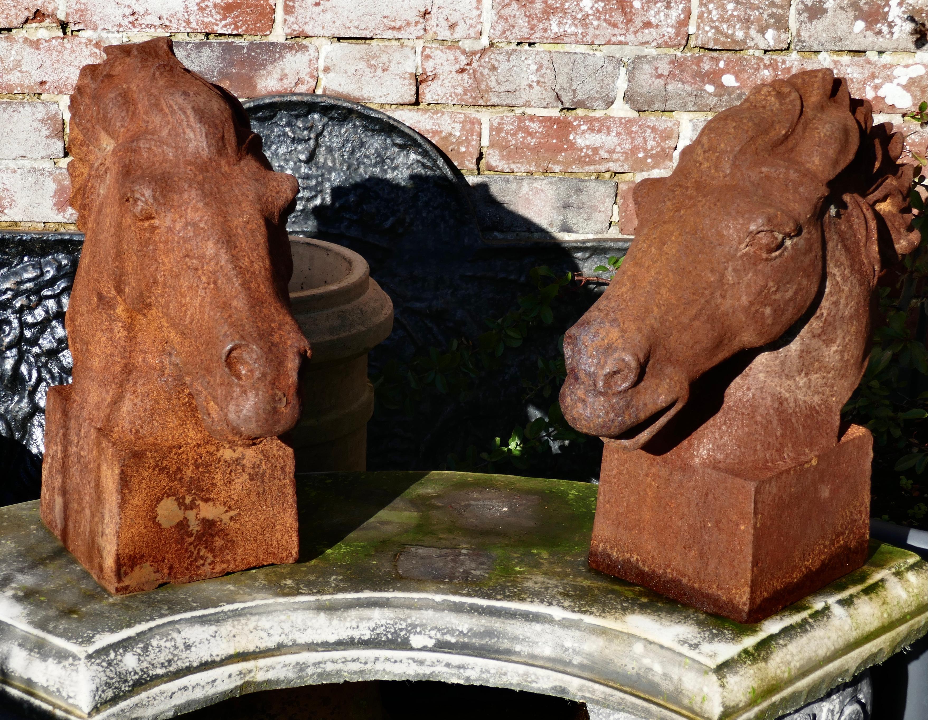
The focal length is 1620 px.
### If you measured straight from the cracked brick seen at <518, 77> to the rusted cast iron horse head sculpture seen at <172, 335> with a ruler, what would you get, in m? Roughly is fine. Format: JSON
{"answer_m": 0.8}

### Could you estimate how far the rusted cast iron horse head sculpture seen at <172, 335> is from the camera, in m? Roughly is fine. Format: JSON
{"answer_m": 1.2}

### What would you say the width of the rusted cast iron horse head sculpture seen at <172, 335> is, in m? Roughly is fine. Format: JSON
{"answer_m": 0.2}

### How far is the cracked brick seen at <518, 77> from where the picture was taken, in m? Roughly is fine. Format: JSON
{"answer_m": 1.9}

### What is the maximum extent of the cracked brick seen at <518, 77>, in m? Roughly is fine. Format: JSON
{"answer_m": 0.2}

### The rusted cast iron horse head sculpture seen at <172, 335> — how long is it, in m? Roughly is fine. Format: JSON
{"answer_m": 0.4}

